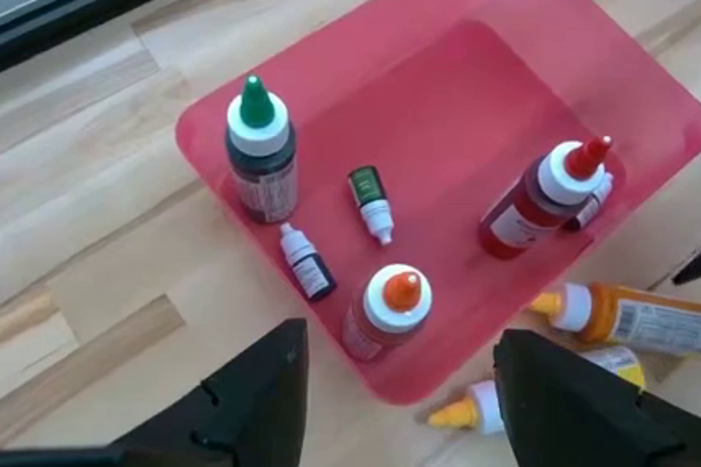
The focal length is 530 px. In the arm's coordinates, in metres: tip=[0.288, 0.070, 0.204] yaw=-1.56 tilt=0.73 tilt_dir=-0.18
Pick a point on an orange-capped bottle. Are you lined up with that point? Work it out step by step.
Orange-capped bottle: pixel (388, 307)
Going straight down, the gripper lands at: (318, 414)
Offset right in the picture ≈ 0.018 m
Offset up in the picture ≈ 0.036 m
Picture right, in the arm's axes = (cos(yaw), sin(yaw)) = (cos(-1.56), sin(-1.56)) = (0.011, -1.000)
Picture up, in the arm's axes = (-sin(yaw), cos(yaw)) = (1.000, 0.011)
Move = offset right × picture right + offset up × picture up = 0.018 × (0.011, -1.000) + 0.036 × (1.000, 0.011) = (0.036, -0.018) m
Goal = tip + move = (0.288, 0.070) + (0.036, -0.018) = (0.324, 0.052) m
Length of the move = √(0.036² + (-0.018)²) = 0.040 m
Lined up (within 0.02 m)? 0.040 ≥ 0.02, so no
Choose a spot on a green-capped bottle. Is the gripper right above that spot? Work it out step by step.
Green-capped bottle: pixel (261, 148)
Going straight down, the gripper lands at: (318, 414)
Offset right in the picture ≈ -0.038 m
Offset up in the picture ≈ 0.107 m
Picture right, in the arm's axes = (cos(yaw), sin(yaw)) = (cos(-1.56), sin(-1.56)) = (0.011, -1.000)
Picture up, in the arm's axes = (-sin(yaw), cos(yaw)) = (1.000, 0.011)
Move = offset right × picture right + offset up × picture up = -0.038 × (0.011, -1.000) + 0.107 × (1.000, 0.011) = (0.107, 0.039) m
Goal = tip + move = (0.288, 0.070) + (0.107, 0.039) = (0.395, 0.109) m
Length of the move = √(0.107² + 0.039²) = 0.114 m
Lined up (within 0.02 m)? 0.114 ≥ 0.02, so no
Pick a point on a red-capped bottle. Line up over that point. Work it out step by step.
Red-capped bottle: pixel (538, 207)
Going straight down, the gripper lands at: (318, 414)
Offset right in the picture ≈ 0.096 m
Offset up in the picture ≈ 0.092 m
Picture right, in the arm's axes = (cos(yaw), sin(yaw)) = (cos(-1.56), sin(-1.56)) = (0.011, -1.000)
Picture up, in the arm's axes = (-sin(yaw), cos(yaw)) = (1.000, 0.011)
Move = offset right × picture right + offset up × picture up = 0.096 × (0.011, -1.000) + 0.092 × (1.000, 0.011) = (0.093, -0.095) m
Goal = tip + move = (0.288, 0.070) + (0.093, -0.095) = (0.381, -0.025) m
Length of the move = √(0.093² + (-0.095)²) = 0.133 m
Lined up before the move (within 0.02 m)? 0.133 ≥ 0.02, so no
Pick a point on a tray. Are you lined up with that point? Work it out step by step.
Tray: pixel (651, 108)
Going straight down, the gripper lands at: (318, 414)
Offset right in the picture ≈ 0.197 m
Offset up in the picture ≈ 0.180 m
Picture right, in the arm's axes = (cos(yaw), sin(yaw)) = (cos(-1.56), sin(-1.56)) = (0.011, -1.000)
Picture up, in the arm's axes = (-sin(yaw), cos(yaw)) = (1.000, 0.011)
Move = offset right × picture right + offset up × picture up = 0.197 × (0.011, -1.000) + 0.180 × (1.000, 0.011) = (0.182, -0.195) m
Goal = tip + move = (0.288, 0.070) + (0.182, -0.195) = (0.470, -0.125) m
Length of the move = √(0.182² + (-0.195)²) = 0.267 m
Lined up (within 0.02 m)? 0.267 ≥ 0.02, so no
